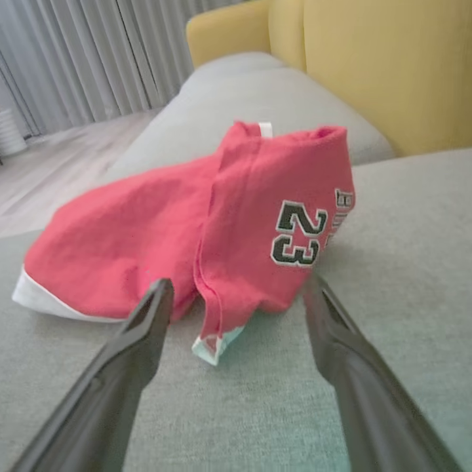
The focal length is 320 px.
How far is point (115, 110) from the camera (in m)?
3.302
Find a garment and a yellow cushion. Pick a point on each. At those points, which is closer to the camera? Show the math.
Garment: at (220, 223), depth ≈ 17.3 cm
Yellow cushion: at (290, 54), depth ≈ 148.1 cm
Depths: 17.3 < 148.1
Answer: garment
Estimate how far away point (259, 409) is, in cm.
15.0
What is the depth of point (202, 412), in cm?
15.4
